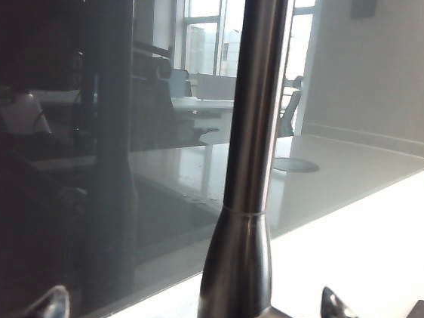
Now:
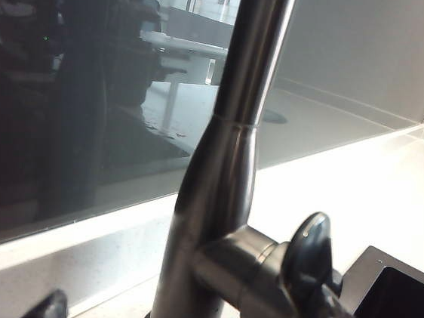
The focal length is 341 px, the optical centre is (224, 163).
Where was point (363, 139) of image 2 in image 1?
[400, 179]
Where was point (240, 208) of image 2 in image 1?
[260, 292]
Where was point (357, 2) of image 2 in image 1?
[363, 57]
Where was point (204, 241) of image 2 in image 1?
out of view
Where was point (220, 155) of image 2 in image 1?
[234, 244]
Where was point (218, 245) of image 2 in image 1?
out of view
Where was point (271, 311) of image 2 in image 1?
out of view
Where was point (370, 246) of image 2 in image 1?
[419, 301]
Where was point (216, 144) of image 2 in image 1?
[229, 234]
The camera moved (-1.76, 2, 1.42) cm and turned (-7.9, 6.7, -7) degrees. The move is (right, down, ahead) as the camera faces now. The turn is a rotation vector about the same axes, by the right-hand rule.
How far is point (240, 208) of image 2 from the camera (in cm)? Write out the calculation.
Match in image 1: (260, 292)
Lens distortion: small
Corrected for the turn = (260, 292) rotated by (7.9, -6.7, 7) degrees = (207, 241)
Shift in x = 207 - 240 = -33 px
Pixels from centre = 207 - 224 = -17 px
Depth = (focal length * move right - pixels from centre * move ahead) / shift = (341 * (-1.76) - (-17) * 1.42) / (-33) = (-600.16 - (-24.14)) / (-33) = -576.02 / (-33) = 17.5 cm
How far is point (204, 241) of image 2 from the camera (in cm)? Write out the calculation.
Match in image 1: out of view, so can't triangulate
Depth ≈ 17.3 cm
